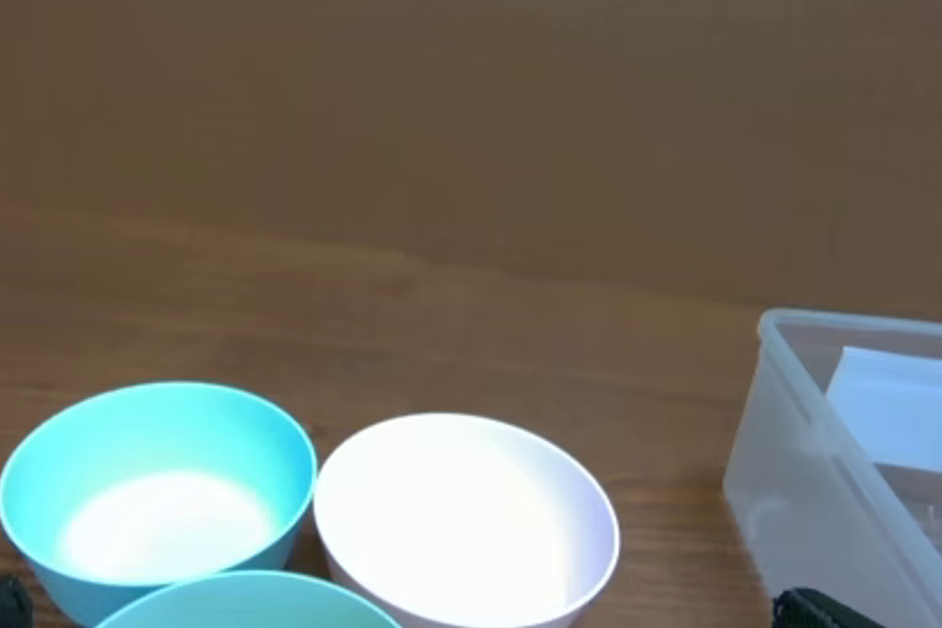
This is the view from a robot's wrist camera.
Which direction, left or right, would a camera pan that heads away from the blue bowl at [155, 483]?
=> Right.
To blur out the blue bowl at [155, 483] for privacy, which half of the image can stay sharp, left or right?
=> Right.
